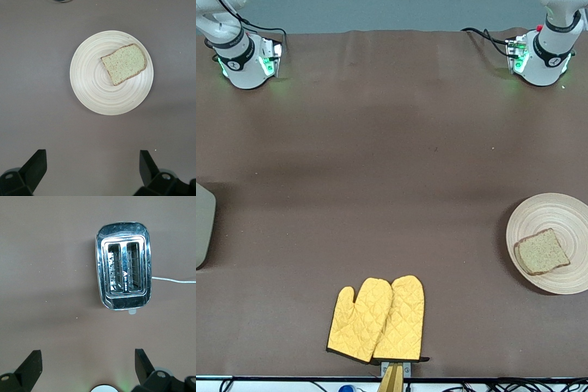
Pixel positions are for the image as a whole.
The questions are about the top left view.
check: width of the bread at 125,63 < 27 centimeters?
1: No
2: Yes
2
The bread at 125,63 — depth?
1: 56.6 centimeters
2: 13.2 centimeters
3: 6.3 centimeters
4: 27.3 centimeters
1
